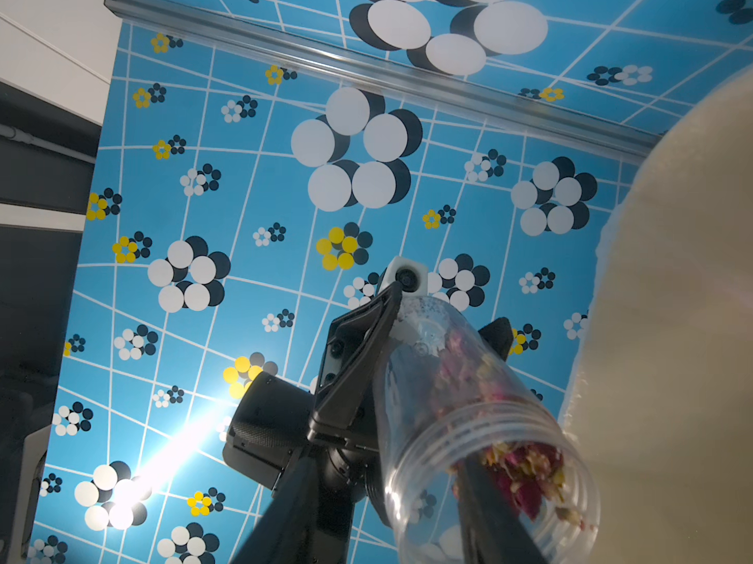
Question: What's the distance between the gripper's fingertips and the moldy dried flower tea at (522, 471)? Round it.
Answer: 0.04 metres.

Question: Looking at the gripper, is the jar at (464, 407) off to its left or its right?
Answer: Right.

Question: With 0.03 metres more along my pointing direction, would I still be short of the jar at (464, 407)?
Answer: No.

